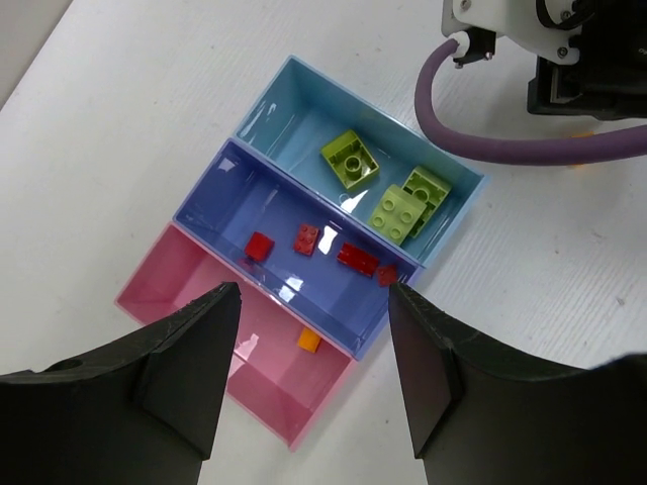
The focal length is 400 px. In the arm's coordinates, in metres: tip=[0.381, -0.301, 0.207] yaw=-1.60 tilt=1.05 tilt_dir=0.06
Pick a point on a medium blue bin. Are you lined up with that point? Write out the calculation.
Medium blue bin: pixel (304, 110)
Where the gripper would land if it went straight down: (351, 300)
Gap right in the picture: about -0.038 m
Gap up in the picture: about 0.164 m
Picture right, in the arm's axes = (cos(yaw), sin(yaw)) = (cos(-1.60), sin(-1.60)) = (-0.029, -1.000)
Picture up, in the arm's axes = (-sin(yaw), cos(yaw)) = (1.000, -0.029)
Move = gap right * picture right + gap up * picture up = -0.038 * (-0.029, -1.000) + 0.164 * (1.000, -0.029) = (0.165, 0.033) m
Goal = tip + move = (0.381, -0.301) + (0.165, 0.033) = (0.546, -0.268) m
Length of the move = sqrt(0.165^2 + 0.033^2) = 0.168 m
Lined up (within 0.02 m)? 0.168 >= 0.02, so no
